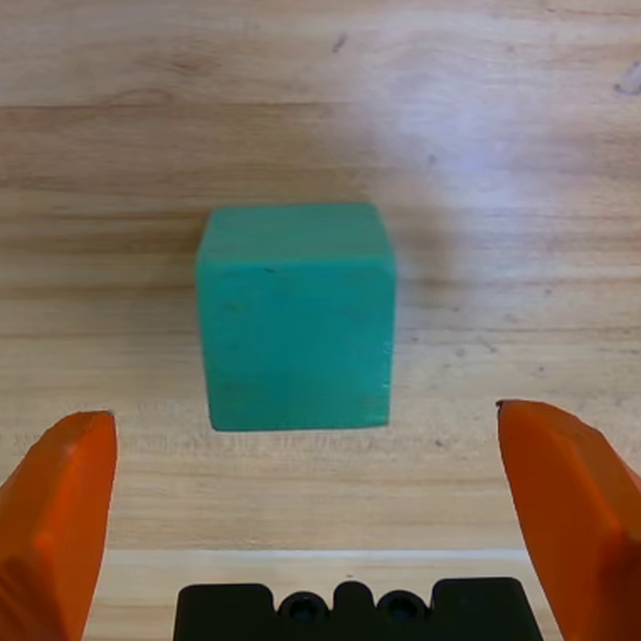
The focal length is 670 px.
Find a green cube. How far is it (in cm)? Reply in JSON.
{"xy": [296, 280], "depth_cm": 13.0}
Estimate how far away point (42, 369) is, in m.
0.189
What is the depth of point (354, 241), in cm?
13.8
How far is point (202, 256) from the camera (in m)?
0.134
